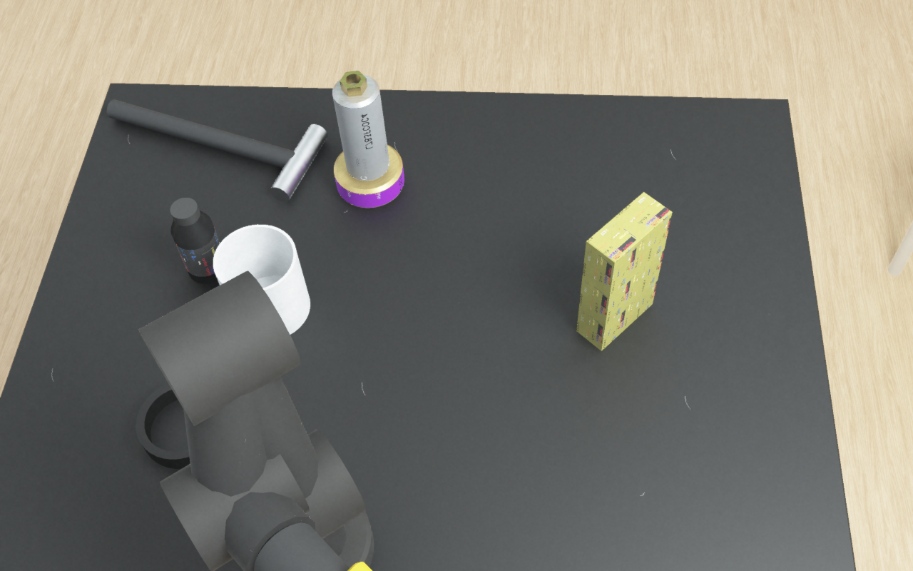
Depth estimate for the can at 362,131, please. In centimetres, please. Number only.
119.9
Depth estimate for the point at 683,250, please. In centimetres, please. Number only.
124.4
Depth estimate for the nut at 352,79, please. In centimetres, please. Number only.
117.8
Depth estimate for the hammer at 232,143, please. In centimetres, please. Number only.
133.5
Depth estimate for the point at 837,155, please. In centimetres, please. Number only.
240.8
